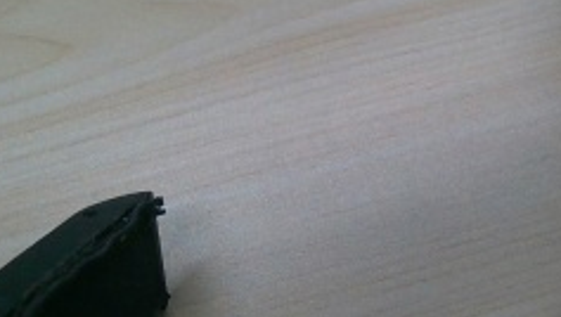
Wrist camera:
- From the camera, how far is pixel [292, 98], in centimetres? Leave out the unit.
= 12.4
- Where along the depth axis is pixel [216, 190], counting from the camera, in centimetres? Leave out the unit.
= 11.7
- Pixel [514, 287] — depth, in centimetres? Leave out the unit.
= 9.9
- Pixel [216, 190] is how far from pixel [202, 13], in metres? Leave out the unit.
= 0.051
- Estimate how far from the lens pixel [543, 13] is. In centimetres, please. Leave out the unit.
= 12.7
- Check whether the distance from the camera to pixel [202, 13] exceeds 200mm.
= no
